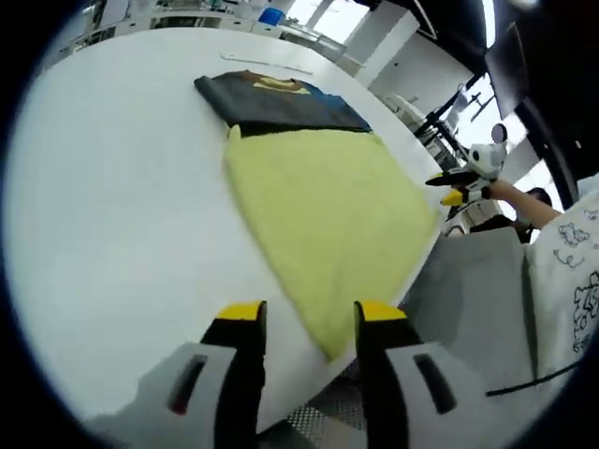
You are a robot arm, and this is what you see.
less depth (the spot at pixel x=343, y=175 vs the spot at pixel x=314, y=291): The spot at pixel x=314, y=291
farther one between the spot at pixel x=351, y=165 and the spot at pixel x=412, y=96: The spot at pixel x=412, y=96
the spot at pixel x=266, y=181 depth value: 186 mm
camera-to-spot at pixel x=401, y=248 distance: 242 mm
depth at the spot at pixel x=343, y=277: 175 mm
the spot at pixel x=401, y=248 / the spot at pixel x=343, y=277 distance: 115 mm
